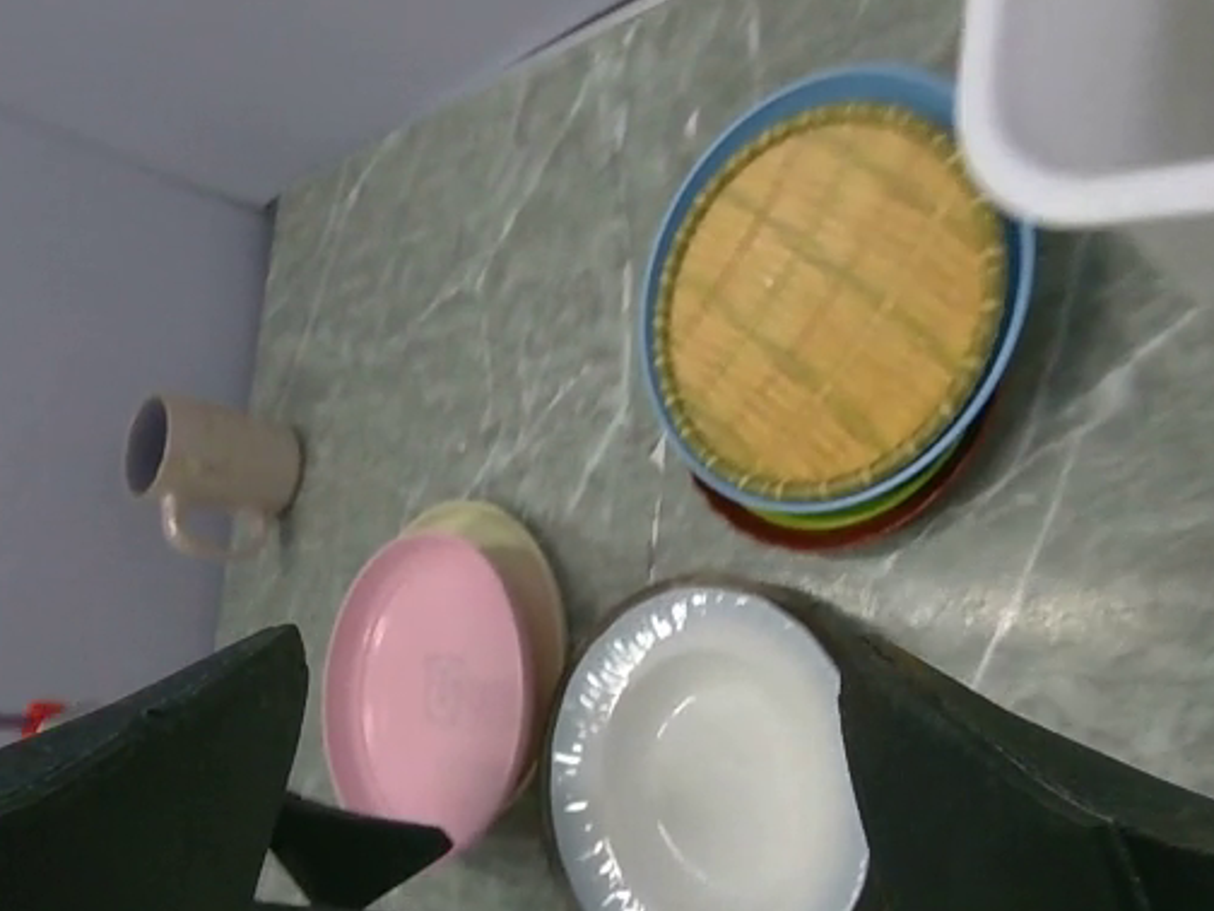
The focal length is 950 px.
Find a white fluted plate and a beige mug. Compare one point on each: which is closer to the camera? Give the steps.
White fluted plate: at (706, 794), depth ~ 46.0 cm
Beige mug: at (205, 466), depth ~ 73.2 cm
Compare the depths: 46.0 < 73.2
Closer to the camera: white fluted plate
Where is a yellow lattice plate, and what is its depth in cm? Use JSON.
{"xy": [834, 288], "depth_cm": 43.3}
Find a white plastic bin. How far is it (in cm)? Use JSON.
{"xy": [1159, 83], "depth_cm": 31.5}
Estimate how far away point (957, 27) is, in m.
0.445
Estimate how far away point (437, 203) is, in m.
0.718
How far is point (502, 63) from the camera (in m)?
0.689
